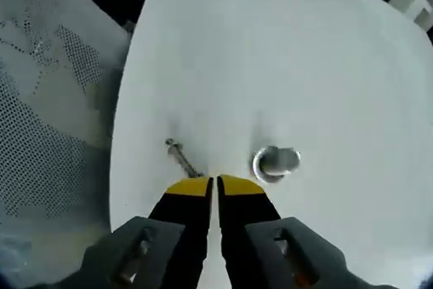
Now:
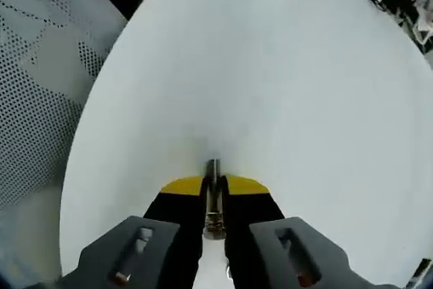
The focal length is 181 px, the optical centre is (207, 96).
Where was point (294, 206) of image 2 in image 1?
[282, 121]
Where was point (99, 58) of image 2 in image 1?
[117, 73]
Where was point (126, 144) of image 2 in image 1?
[153, 112]
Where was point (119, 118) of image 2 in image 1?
[144, 99]
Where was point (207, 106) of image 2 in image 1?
[198, 74]
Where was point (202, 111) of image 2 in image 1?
[195, 78]
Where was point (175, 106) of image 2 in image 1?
[179, 81]
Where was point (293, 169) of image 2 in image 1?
[268, 96]
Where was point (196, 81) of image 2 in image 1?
[187, 64]
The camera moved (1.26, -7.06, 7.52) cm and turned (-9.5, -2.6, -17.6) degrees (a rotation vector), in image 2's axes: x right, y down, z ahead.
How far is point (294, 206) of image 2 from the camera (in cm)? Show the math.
Match in image 1: (282, 121)
Lens distortion: too large to triangulate
Estimated depth: about 12.0 cm
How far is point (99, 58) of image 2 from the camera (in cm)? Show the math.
Match in image 1: (117, 73)
Lens distortion: too large to triangulate
Estimated depth: about 16.2 cm
